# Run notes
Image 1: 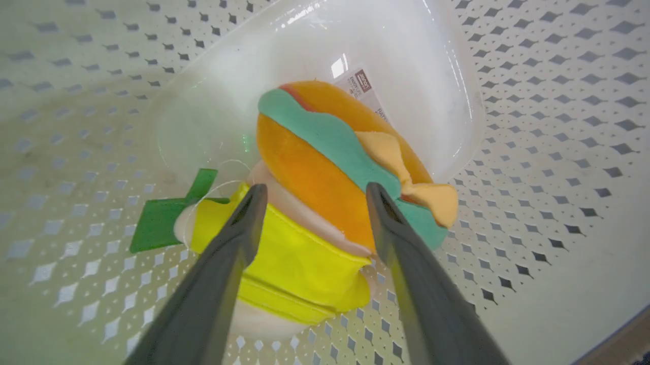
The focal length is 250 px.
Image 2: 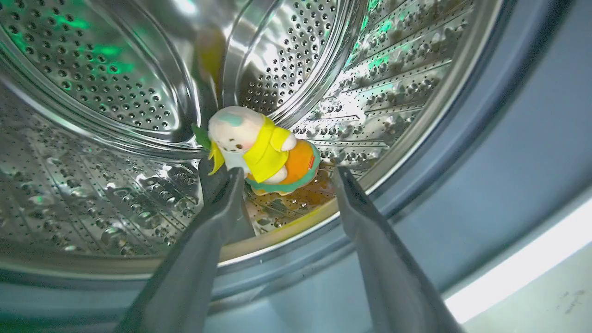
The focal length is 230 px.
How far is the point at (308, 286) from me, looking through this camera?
173 mm

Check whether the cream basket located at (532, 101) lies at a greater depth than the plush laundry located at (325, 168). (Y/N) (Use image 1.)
Y

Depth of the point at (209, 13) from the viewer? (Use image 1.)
142 mm

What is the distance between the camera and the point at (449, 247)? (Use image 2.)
147 mm

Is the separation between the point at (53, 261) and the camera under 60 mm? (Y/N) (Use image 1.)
N

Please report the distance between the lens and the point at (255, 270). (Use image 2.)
184 mm

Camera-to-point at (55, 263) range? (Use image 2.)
120 mm

